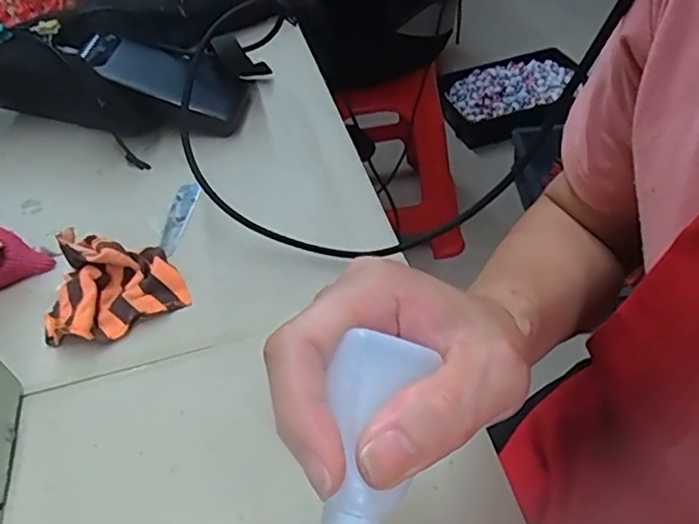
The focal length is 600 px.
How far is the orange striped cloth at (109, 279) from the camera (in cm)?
43.7
